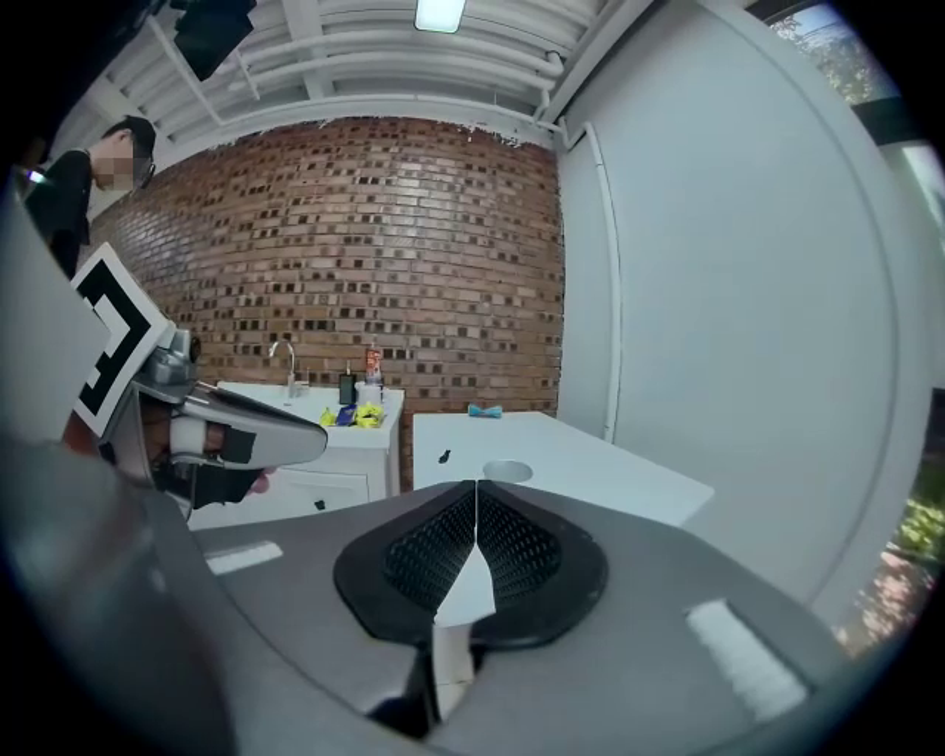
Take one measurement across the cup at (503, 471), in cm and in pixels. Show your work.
Physical size ≈ 7.4 cm
Opposite edges: (483, 471), (532, 471)
Size in the image = 532 - 483 = 49 px
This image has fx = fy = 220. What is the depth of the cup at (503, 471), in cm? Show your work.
Distance from the camera = focal length × physical size / size in the image = 220 × 7.4 / 49 = 33.2 cm
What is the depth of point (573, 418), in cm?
109.2
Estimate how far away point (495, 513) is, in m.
0.086
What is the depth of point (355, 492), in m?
0.552
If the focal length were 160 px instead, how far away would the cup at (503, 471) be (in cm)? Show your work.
Distance from the camera = focal length × physical size / size in the image = 160 × 7.4 / 49 = 24.2 cm
